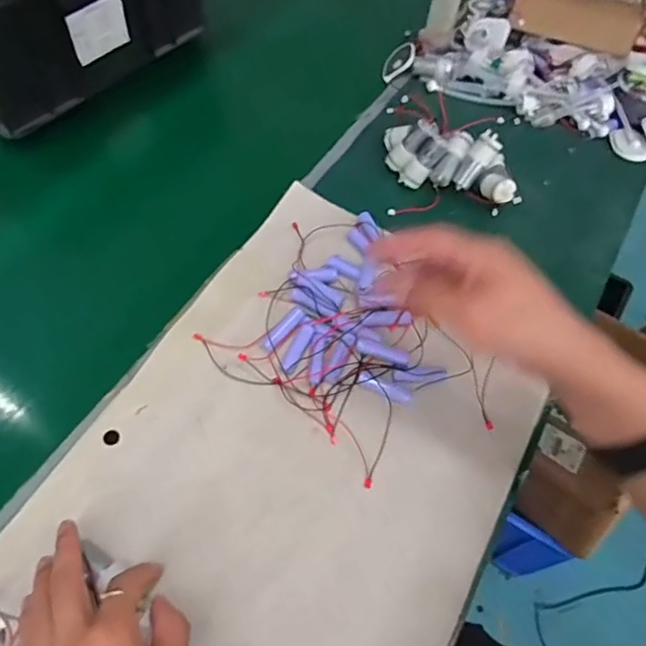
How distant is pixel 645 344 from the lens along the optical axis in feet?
2.93

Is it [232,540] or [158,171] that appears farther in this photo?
[158,171]

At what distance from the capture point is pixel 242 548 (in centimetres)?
41.7

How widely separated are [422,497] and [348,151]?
17.31 inches

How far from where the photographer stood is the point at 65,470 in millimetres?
431

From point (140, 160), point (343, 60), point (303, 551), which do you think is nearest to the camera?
point (303, 551)

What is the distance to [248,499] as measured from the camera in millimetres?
440

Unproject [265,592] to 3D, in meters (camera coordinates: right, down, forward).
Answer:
(-0.045, 0.203, 0.398)

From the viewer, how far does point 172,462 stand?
0.45 metres

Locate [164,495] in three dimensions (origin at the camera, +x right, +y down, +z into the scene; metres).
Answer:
(-0.132, 0.144, 0.438)

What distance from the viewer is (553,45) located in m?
0.80

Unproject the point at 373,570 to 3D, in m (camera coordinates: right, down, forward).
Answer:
(0.036, 0.190, 0.412)

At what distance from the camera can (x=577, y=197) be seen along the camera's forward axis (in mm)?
683

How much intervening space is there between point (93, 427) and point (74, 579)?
0.15 m

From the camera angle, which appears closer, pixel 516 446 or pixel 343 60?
pixel 516 446

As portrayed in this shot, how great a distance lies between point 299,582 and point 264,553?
1.38 inches

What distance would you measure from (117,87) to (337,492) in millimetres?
684

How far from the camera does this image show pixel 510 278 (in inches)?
14.02

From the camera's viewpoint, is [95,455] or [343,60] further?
[343,60]

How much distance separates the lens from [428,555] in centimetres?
42.4

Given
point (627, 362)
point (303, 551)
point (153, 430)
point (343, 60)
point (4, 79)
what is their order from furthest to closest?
1. point (343, 60)
2. point (4, 79)
3. point (153, 430)
4. point (303, 551)
5. point (627, 362)

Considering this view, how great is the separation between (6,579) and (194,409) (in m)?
0.19

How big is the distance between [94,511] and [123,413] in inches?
3.36
